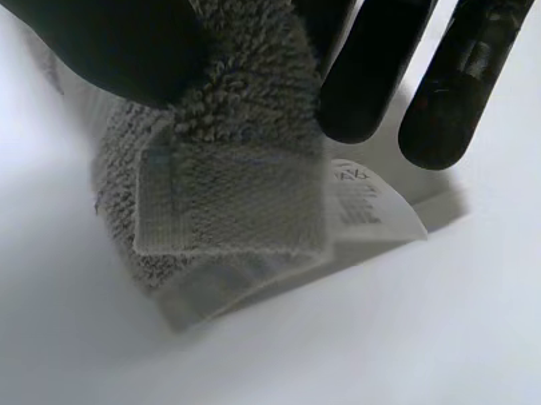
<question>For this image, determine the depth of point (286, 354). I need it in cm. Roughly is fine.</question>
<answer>35</answer>
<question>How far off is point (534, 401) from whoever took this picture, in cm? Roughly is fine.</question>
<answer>41</answer>
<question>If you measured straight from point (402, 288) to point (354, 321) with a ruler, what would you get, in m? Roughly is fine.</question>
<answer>0.05</answer>
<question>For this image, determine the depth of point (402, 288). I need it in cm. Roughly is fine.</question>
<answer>39</answer>
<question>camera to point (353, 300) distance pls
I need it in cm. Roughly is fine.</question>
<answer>37</answer>
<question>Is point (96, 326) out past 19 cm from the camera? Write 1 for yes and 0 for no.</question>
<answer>1</answer>
